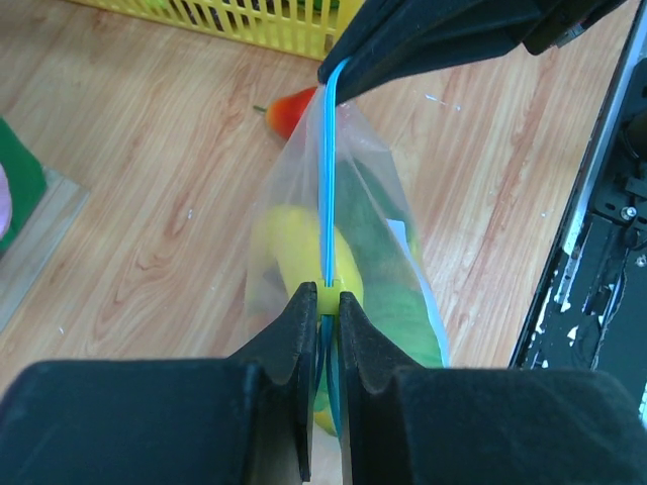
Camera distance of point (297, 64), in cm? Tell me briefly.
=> Around 43.9 cm.
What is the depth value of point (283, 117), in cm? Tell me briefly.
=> Somewhere near 38.4 cm.
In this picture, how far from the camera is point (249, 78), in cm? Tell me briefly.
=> Roughly 43.4 cm from the viewpoint.
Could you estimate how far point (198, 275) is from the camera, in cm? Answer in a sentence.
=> It's 39.2 cm away.
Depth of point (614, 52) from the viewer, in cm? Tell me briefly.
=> Around 45.5 cm.
